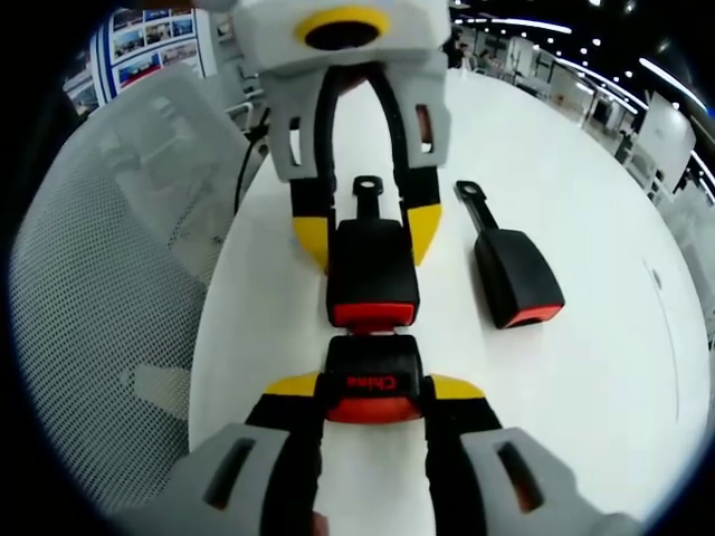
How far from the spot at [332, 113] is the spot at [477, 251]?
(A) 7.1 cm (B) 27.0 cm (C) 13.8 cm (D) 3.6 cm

C

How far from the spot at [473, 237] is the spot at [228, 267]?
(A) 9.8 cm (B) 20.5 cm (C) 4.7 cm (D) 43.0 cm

B

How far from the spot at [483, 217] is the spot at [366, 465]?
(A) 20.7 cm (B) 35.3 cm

A

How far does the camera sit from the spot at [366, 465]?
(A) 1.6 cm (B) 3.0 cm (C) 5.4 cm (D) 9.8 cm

D

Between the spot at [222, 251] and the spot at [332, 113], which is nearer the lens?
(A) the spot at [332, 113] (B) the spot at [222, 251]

A

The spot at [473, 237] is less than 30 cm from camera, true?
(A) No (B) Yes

B

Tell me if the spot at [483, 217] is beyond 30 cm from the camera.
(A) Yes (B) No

B

